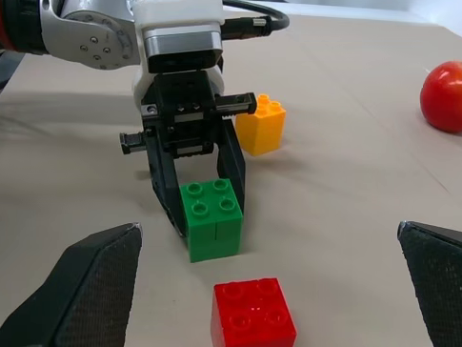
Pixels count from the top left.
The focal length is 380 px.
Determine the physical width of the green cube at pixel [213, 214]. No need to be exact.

3 centimeters.

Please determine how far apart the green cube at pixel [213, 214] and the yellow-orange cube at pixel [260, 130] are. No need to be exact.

12 centimeters.

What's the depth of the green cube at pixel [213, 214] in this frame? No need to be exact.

22 centimeters.

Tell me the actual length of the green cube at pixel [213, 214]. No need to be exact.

5 centimeters.

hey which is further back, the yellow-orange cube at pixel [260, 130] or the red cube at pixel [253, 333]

The yellow-orange cube.

